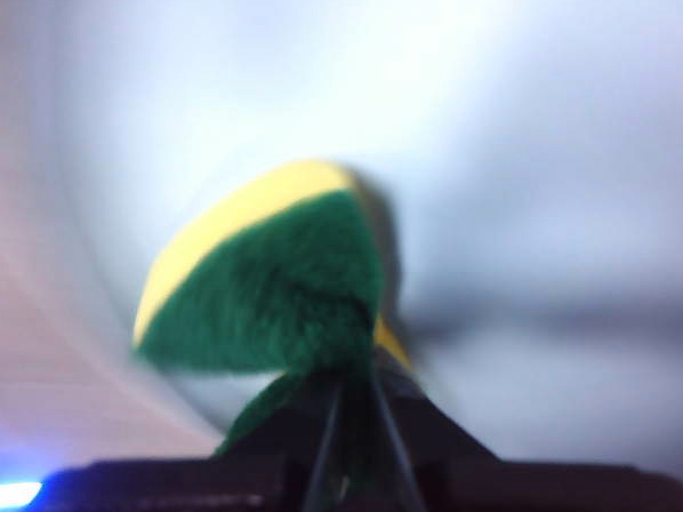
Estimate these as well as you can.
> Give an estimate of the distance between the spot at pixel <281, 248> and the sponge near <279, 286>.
The direct distance between the spot at pixel <281, 248> and the sponge near <279, 286> works out to 1.4 centimeters.
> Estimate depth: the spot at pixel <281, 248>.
The spot at pixel <281, 248> has a depth from the camera of 16.1 centimeters.
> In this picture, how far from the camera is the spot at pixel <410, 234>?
The scene depth at the spot at pixel <410, 234> is 18.7 centimeters.
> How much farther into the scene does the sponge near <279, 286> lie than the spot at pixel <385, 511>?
How much farther the sponge near <279, 286> is than the spot at pixel <385, 511> from the camera: 8.7 centimeters.
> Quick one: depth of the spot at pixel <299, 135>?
From the lens, the spot at pixel <299, 135> is about 18.1 centimeters away.
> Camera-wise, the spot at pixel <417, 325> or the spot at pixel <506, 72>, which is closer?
In the depth comparison of the spot at pixel <417, 325> and the spot at pixel <506, 72>, the closer one is the spot at pixel <506, 72>.
